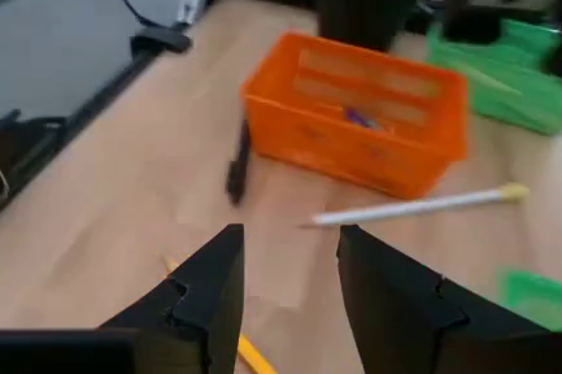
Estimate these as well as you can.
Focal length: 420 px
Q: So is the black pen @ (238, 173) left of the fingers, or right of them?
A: Left
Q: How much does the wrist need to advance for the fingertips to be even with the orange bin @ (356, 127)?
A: 16.2 cm
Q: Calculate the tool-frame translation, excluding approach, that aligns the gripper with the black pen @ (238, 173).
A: Left by 2.6 cm; down by 5.2 cm
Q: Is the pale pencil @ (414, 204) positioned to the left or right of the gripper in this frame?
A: Right
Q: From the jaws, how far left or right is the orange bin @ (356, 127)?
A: Right by 5.0 cm
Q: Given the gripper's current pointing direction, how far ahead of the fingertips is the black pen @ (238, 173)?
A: 18.1 cm
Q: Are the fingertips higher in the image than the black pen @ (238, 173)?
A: No
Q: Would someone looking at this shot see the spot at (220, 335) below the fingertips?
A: Yes
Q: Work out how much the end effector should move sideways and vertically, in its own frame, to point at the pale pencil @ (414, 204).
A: Right by 9.8 cm; down by 7.1 cm
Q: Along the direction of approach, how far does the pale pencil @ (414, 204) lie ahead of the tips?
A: 16.9 cm
